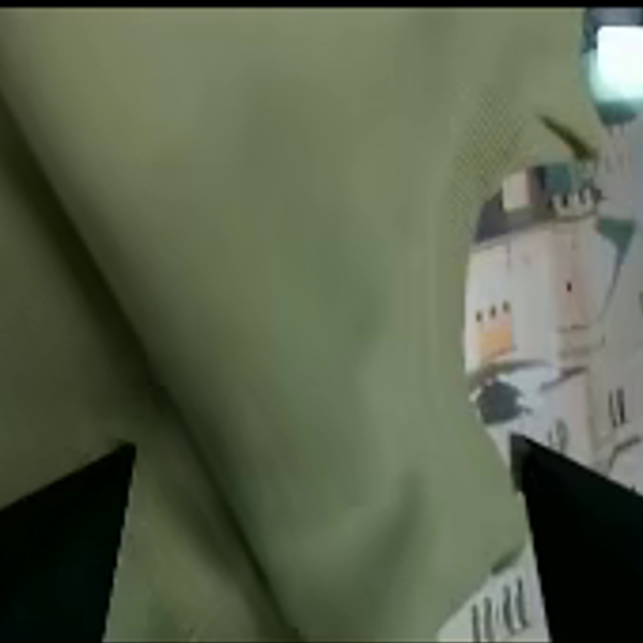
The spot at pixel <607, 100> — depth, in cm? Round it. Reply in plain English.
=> From where the picture was taken, the spot at pixel <607, 100> is about 29 centimetres away.
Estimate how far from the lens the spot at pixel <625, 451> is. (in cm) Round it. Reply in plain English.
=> The distance from the camera to the spot at pixel <625, 451> is 30 centimetres.
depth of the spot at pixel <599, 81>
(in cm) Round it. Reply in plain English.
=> Measured from the camera, the spot at pixel <599, 81> is 29 centimetres away.
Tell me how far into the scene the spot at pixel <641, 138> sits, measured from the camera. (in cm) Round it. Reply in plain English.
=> From the viewpoint of this photo, the spot at pixel <641, 138> is 30 centimetres away.
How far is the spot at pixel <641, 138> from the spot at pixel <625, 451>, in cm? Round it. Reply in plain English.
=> distance from the spot at pixel <641, 138> to the spot at pixel <625, 451> is roughly 10 centimetres
